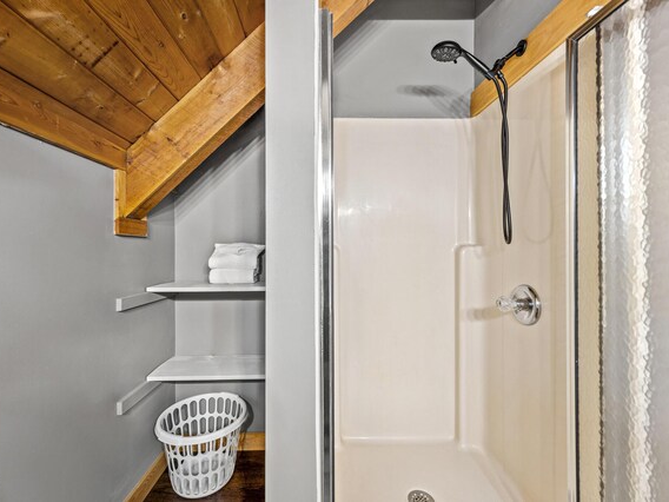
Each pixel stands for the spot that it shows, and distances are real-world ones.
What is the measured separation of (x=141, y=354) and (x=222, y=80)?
1.06 meters

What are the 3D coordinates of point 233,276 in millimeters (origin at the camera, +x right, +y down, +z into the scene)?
(-431, 107, 1348)

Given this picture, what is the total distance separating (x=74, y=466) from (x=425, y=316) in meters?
1.31

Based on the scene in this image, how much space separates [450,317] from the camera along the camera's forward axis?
56.2 inches

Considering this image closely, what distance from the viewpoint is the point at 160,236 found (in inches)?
54.5

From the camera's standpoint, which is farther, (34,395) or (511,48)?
(511,48)

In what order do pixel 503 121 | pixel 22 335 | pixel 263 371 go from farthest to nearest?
pixel 263 371, pixel 503 121, pixel 22 335

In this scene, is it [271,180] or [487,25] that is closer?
[271,180]

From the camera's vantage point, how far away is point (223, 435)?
118 cm

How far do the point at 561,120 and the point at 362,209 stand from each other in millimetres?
733

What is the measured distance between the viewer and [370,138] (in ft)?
4.61

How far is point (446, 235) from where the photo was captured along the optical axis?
4.69ft

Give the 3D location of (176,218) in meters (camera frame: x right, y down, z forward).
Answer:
(-0.76, -0.16, 1.50)

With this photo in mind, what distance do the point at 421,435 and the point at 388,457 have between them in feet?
0.59

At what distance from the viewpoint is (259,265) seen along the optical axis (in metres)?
1.50

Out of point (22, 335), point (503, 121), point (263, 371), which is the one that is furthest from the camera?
point (263, 371)

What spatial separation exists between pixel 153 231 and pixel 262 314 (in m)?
0.60

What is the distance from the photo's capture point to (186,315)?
4.95ft

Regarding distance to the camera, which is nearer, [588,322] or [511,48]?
[588,322]

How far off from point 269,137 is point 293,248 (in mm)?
274

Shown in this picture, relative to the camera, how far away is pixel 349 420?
141 centimetres

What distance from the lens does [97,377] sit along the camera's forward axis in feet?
3.21

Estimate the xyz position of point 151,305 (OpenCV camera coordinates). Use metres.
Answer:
(-0.77, 0.23, 1.32)
